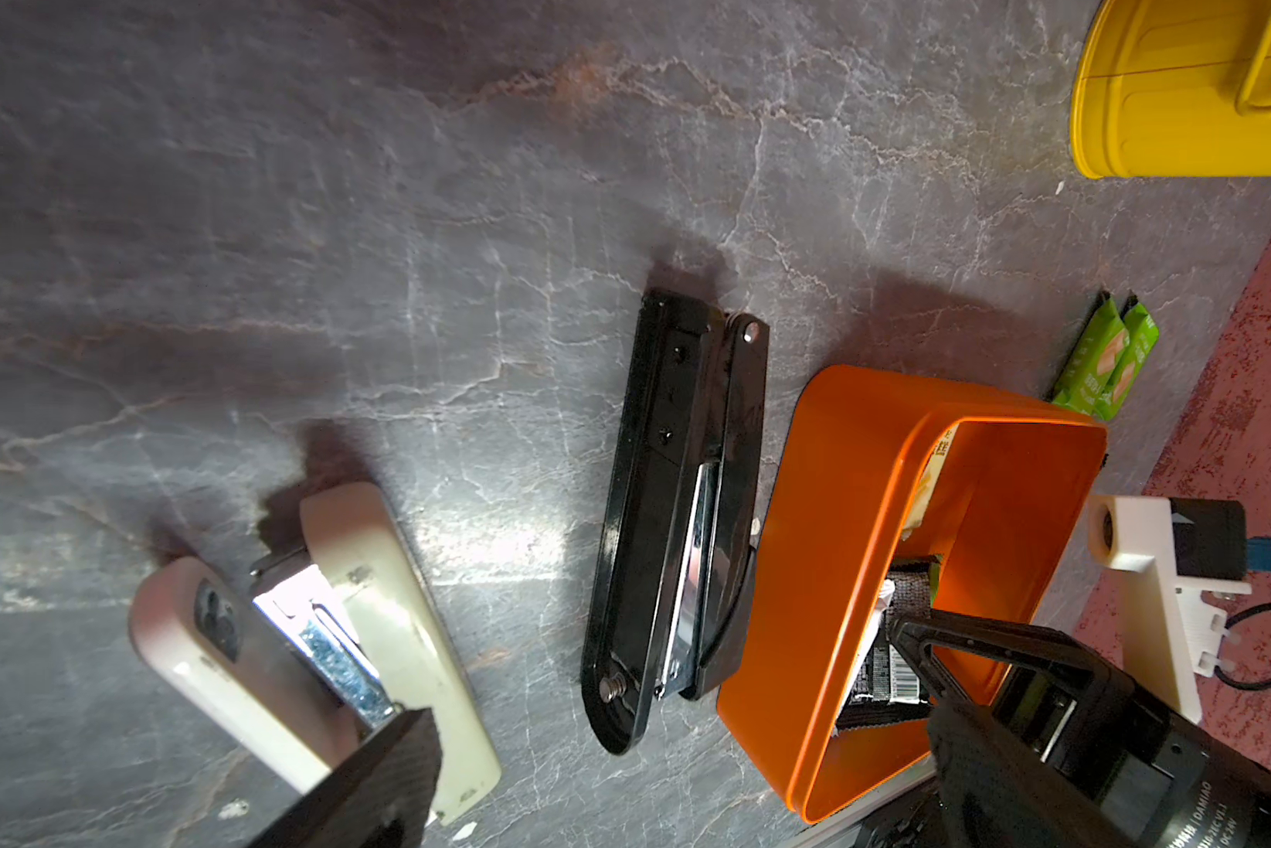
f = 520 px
Query: A person facing toward the camera: which side of the beige stapler at pixel (352, 618) is the black stapler at pixel (681, 522) on for them, right or left?
Result: left
Query: In a mirror-image copy of this photo, is the black stapler at pixel (681, 522) to the left or right of the beige stapler at pixel (352, 618)?
Result: left
Query: If the yellow pen bucket at pixel (1235, 80) slid sideways at a constant speed, which way, right or left, would get it out of the photo sooner?
Result: right
